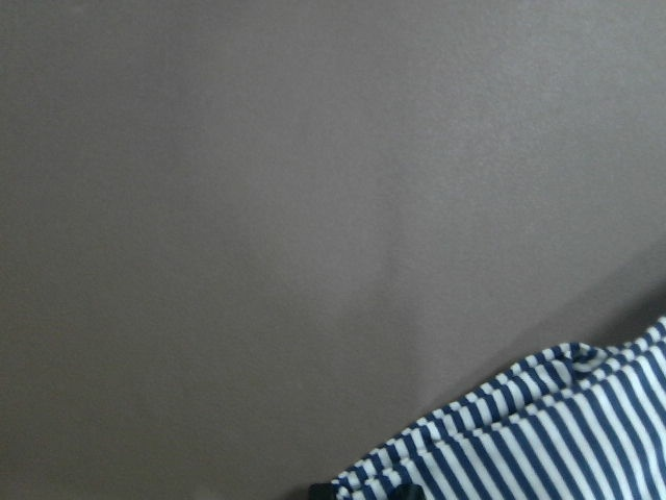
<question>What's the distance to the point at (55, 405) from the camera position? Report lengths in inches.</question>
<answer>5.8</answer>
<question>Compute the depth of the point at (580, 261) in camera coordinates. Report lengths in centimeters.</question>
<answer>18.6</answer>
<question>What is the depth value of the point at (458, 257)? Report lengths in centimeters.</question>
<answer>17.8</answer>
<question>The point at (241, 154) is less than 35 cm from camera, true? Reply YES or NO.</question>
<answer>YES.</answer>
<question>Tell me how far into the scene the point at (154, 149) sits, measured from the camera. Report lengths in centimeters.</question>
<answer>15.8</answer>
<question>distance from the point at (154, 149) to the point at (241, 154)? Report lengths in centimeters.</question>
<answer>2.8</answer>
